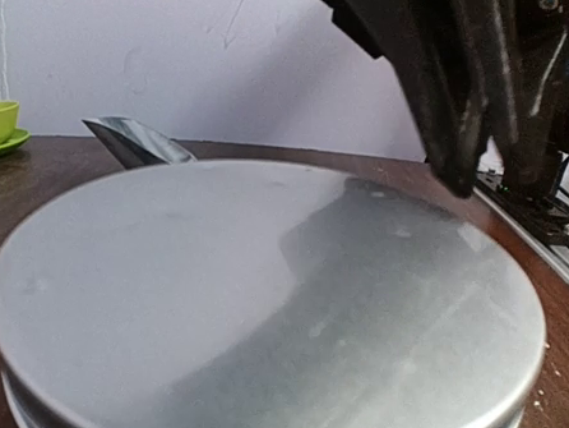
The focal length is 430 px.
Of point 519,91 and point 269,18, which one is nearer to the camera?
point 519,91

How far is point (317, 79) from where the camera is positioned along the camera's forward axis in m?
0.59

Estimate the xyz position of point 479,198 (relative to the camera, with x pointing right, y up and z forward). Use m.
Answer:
(0.217, 0.019, 0.446)

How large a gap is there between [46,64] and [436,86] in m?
0.66

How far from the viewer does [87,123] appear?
33.7 centimetres

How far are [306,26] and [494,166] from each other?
1.124 feet

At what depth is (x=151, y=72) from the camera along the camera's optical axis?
0.58 meters

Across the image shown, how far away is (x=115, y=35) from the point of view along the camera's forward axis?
563mm

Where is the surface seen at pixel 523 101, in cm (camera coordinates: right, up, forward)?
(5.5, 2.6, 8.6)

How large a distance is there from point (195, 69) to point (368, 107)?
253 millimetres

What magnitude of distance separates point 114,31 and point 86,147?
0.20 m

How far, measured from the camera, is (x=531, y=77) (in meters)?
0.10

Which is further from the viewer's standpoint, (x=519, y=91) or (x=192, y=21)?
(x=192, y=21)

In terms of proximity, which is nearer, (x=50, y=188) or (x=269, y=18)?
(x=50, y=188)

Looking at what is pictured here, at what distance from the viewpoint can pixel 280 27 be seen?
0.56 m

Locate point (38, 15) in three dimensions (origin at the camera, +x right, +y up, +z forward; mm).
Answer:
(-374, 315, 545)

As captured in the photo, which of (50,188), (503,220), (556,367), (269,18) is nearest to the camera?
(556,367)

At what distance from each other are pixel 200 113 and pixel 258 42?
132mm

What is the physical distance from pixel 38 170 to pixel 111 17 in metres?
0.29

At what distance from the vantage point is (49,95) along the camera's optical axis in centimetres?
59.4

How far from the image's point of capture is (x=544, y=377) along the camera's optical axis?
7.08 inches

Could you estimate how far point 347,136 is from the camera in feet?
2.03

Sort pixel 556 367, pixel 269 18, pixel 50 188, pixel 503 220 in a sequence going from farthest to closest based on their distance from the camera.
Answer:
pixel 269 18 → pixel 503 220 → pixel 50 188 → pixel 556 367
